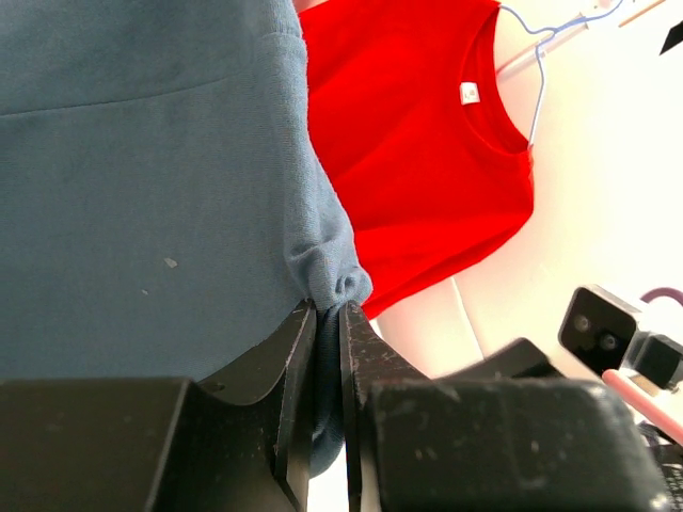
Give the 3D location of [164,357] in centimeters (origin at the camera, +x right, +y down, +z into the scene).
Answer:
(-7.9, 4.2, 18.3)

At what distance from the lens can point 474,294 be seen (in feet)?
2.390

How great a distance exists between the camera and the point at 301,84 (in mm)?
166

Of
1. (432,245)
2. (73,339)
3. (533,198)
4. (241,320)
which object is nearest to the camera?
(241,320)

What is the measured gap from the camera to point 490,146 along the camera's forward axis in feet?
1.733

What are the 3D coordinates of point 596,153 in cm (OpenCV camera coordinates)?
(38.1, -16.5, 62.7)

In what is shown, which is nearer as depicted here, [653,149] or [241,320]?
[241,320]

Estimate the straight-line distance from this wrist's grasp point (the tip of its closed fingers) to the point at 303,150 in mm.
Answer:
59

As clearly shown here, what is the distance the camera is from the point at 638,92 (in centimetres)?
59.7

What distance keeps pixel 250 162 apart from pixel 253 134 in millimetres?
12

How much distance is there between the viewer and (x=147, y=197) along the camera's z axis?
196 mm

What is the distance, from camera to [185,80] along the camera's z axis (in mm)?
196

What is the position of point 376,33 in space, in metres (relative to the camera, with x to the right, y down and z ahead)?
(0.045, -0.324, 0.588)

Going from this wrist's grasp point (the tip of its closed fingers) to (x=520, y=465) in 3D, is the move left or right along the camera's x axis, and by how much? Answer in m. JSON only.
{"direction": "right", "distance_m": 0.019}

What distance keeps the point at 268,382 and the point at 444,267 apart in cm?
53.2

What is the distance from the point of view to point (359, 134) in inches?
24.50

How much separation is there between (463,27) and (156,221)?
50.3 centimetres

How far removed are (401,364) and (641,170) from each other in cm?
68.6

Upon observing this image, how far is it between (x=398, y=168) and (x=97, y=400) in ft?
1.932

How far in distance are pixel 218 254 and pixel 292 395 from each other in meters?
0.125

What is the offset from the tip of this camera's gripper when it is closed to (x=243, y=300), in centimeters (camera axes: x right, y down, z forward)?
(-3.6, 0.0, 2.3)

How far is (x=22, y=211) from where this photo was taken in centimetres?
19.6

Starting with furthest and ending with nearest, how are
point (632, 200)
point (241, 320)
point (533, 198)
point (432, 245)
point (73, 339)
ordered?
point (632, 200)
point (432, 245)
point (533, 198)
point (73, 339)
point (241, 320)

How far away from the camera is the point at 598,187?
0.630 m

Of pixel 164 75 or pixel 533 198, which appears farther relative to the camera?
pixel 533 198

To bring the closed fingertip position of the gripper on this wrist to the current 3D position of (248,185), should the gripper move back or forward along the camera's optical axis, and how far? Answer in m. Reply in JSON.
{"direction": "forward", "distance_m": 0.031}

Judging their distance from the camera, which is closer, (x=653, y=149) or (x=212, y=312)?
(x=212, y=312)
